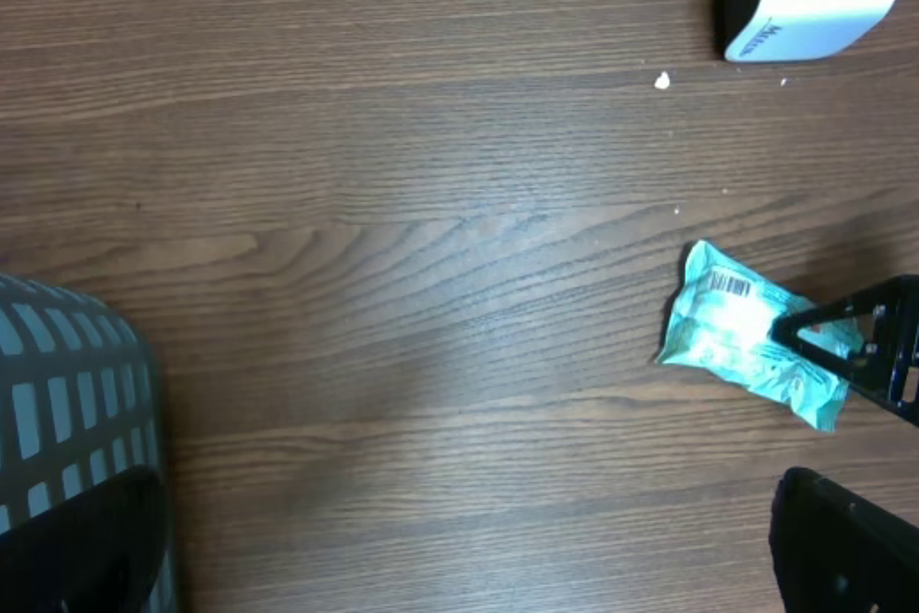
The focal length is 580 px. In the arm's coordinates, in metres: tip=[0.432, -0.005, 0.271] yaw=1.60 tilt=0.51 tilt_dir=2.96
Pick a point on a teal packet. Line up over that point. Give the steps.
Teal packet: at (728, 309)
Where the gripper would land: (409, 363)
Error right in the image ≈ 0.205 m
Error up in the image ≈ 0.037 m
Image right, in the arm's axes = (cos(yaw), sin(yaw)) = (cos(1.60), sin(1.60)) = (-0.029, 1.000)
Image up, in the arm's axes = (-sin(yaw), cos(yaw)) = (-1.000, -0.029)
Move = error right × image right + error up × image up = 0.205 × (-0.029, 1.000) + 0.037 × (-1.000, -0.029) = (-0.043, 0.204) m
Target = tip + move = (0.432, -0.005) + (-0.043, 0.204) = (0.389, 0.199) m
Distance to move = √((-0.043)² + 0.204²) = 0.208 m
Lined up to begin with (within 0.02 m)? 0.208 ≥ 0.02, so no
